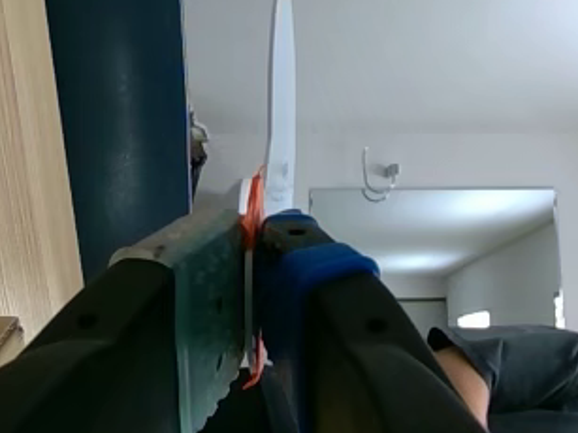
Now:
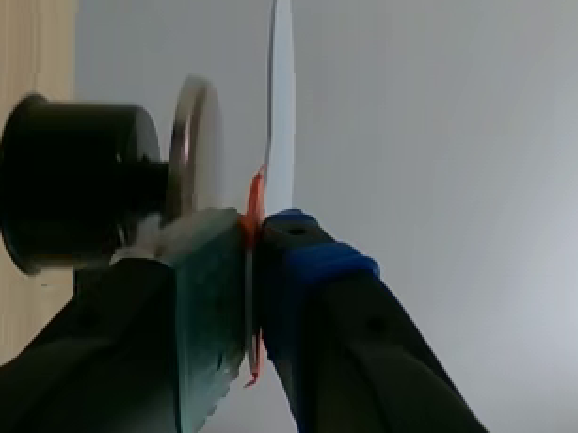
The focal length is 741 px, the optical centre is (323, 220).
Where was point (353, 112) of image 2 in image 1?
out of view
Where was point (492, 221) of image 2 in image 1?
out of view
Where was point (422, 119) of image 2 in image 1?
out of view
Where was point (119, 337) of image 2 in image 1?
on the gripper
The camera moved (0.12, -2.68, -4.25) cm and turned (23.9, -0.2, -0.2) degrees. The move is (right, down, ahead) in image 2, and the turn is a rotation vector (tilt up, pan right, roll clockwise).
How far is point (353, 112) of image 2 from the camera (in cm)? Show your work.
Match in image 1: out of view, so can't triangulate
Estimated depth ~ 127.7 cm
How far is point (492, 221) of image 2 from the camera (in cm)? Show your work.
Match in image 1: out of view, so can't triangulate
Estimated depth ~ 155.3 cm
